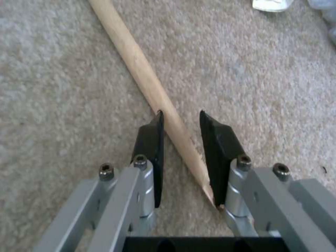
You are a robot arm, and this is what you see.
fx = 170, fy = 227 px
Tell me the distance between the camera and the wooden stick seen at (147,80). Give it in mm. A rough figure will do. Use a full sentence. The z-distance from the camera to the wooden stick seen at (147,80) is 136 mm.
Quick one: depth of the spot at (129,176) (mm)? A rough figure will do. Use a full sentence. From the lens, the spot at (129,176) is about 74 mm away.
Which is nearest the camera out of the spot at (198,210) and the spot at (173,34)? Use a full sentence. In the depth comparison of the spot at (198,210) and the spot at (173,34), the closer one is the spot at (198,210).
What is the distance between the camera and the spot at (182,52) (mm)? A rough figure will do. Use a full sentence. In camera coordinates, the spot at (182,52) has a depth of 174 mm.
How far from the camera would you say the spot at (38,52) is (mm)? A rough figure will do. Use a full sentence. The distance from the camera to the spot at (38,52) comes out to 132 mm.
